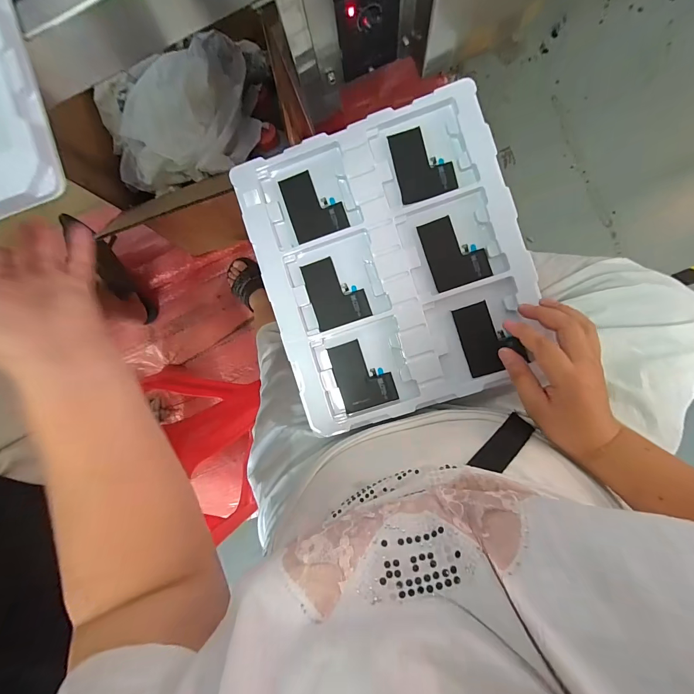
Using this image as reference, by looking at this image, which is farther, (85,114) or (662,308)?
(85,114)

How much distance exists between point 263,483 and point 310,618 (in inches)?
11.68

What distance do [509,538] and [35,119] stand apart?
0.376 m

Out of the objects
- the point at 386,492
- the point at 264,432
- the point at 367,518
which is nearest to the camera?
the point at 367,518

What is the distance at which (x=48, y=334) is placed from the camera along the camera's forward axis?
0.679 ft

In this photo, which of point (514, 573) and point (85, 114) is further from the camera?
point (85, 114)

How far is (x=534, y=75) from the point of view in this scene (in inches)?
35.54

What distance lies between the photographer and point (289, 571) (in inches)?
6.97

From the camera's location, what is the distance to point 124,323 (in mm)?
945

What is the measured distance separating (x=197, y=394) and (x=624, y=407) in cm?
87.9

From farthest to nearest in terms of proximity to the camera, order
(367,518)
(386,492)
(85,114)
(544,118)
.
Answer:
1. (544,118)
2. (85,114)
3. (386,492)
4. (367,518)

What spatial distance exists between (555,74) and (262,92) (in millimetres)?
777

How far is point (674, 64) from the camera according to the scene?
2.889ft

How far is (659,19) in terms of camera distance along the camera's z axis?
883 mm

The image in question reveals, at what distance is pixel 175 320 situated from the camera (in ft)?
3.289

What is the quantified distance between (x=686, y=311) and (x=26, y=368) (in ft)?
1.979

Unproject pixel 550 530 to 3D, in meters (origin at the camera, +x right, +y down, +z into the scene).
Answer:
(0.104, 0.094, 0.175)

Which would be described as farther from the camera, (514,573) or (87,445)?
(87,445)

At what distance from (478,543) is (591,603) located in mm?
48

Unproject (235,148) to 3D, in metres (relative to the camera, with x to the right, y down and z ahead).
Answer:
(-0.215, -0.383, 0.658)

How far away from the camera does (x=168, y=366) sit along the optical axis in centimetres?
104.0

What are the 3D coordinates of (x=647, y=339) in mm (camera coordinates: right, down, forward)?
(334, -9, 380)

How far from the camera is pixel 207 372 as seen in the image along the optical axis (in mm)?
1002
